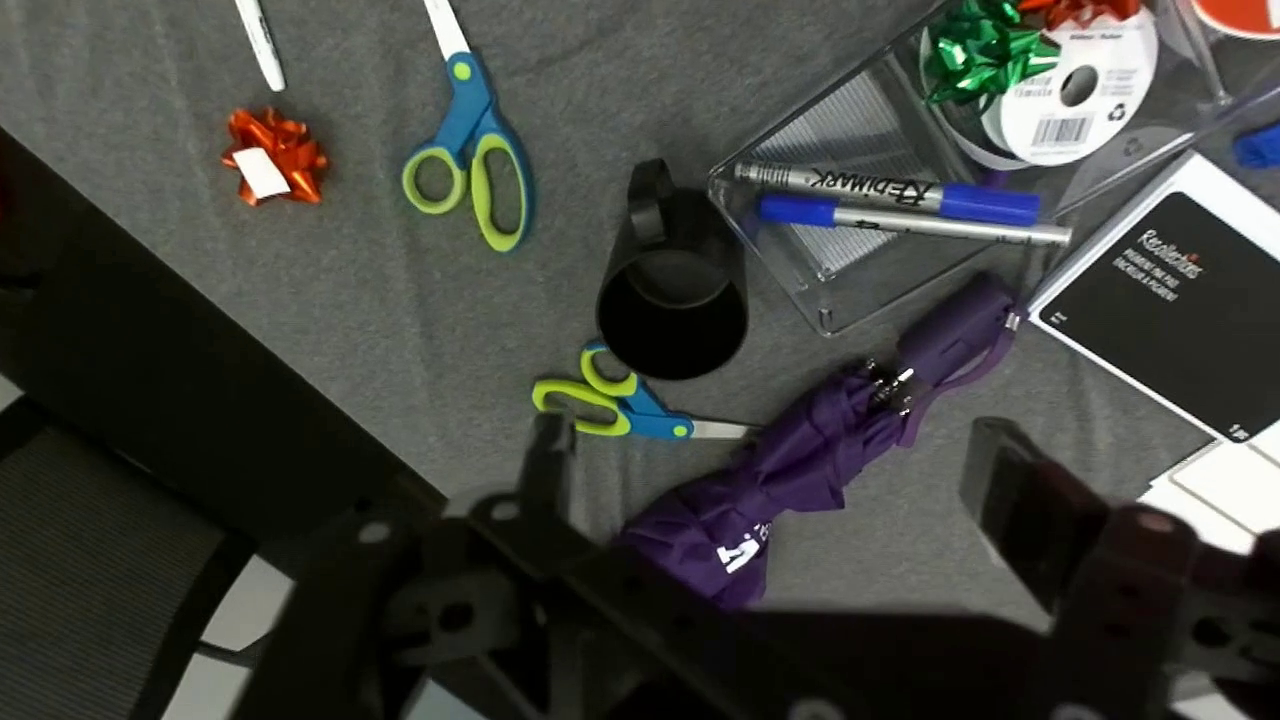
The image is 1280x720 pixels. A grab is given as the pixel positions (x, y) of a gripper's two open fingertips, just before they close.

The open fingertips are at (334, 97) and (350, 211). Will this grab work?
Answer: No

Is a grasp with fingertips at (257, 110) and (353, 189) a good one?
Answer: No

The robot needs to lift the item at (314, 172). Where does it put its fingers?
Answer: [[218, 164], [336, 134]]

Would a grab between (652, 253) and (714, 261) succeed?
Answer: No

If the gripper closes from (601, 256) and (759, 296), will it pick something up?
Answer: Yes

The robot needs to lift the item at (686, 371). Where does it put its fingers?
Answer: [[598, 266], [758, 291]]

